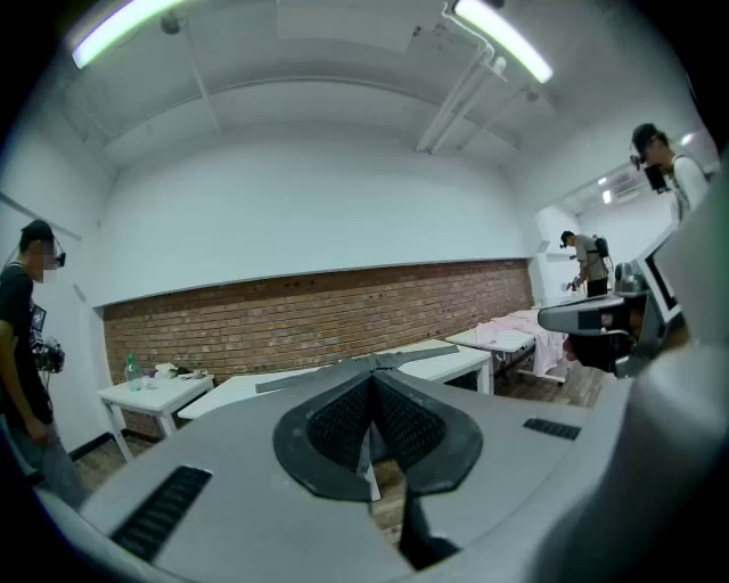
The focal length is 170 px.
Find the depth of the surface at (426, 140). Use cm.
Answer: 148.8 cm
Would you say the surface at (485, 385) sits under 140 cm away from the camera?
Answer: Yes
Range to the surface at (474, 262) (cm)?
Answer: 175.8 cm
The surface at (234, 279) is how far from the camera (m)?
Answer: 1.009 m
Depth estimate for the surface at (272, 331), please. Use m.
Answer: 1.157 m
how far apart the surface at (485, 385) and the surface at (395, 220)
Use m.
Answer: 1.361 m
